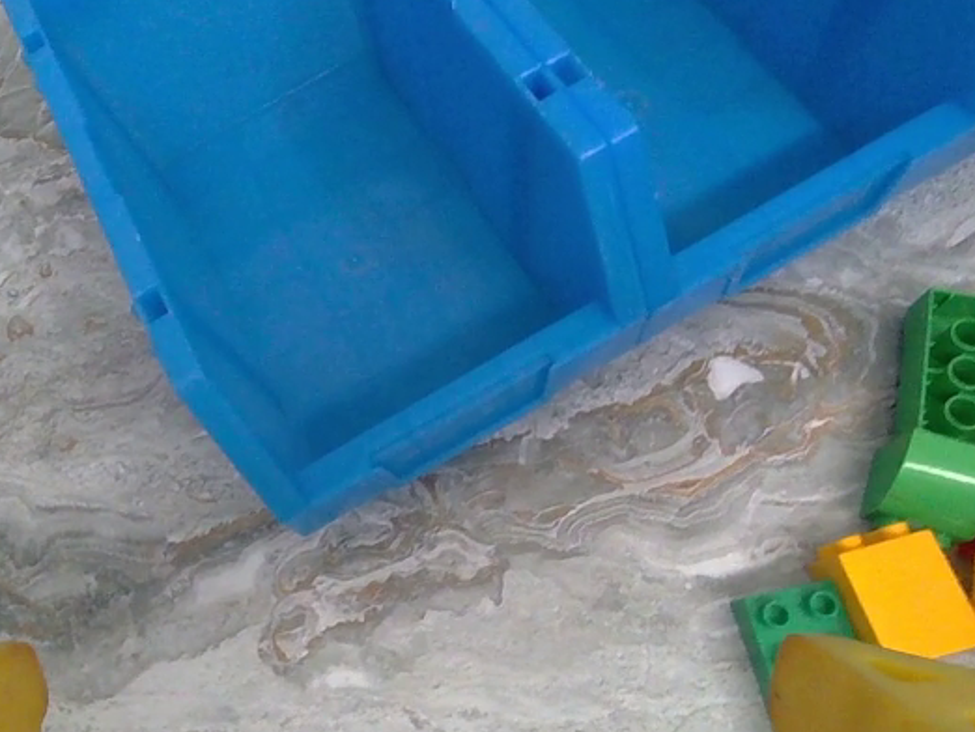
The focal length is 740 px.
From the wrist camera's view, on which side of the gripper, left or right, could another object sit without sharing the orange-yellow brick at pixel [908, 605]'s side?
Left
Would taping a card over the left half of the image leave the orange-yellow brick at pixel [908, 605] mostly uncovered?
Yes
